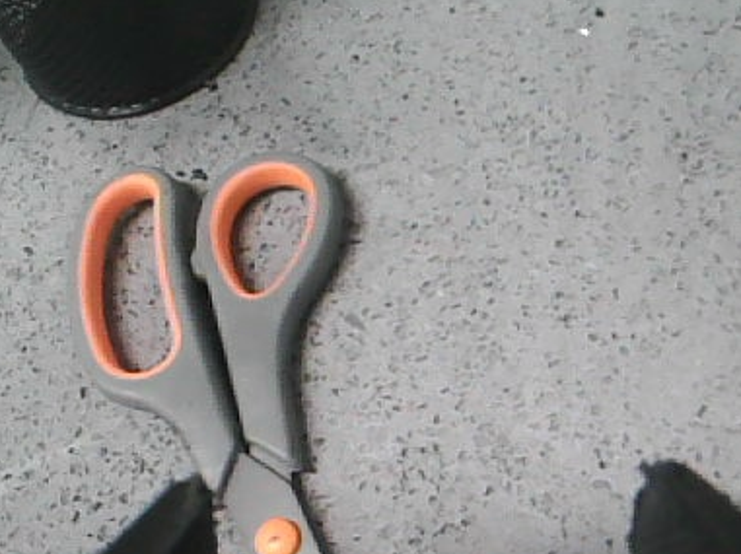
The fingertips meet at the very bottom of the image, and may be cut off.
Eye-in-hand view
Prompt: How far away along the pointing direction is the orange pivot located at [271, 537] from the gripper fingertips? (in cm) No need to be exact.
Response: 9 centimeters in the pointing direction.

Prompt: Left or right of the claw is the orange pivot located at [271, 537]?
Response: Confirmed: left.

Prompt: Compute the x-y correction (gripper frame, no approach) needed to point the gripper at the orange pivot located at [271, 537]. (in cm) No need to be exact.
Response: You'd move 4 centimeters to the left and 6 centimeters down.

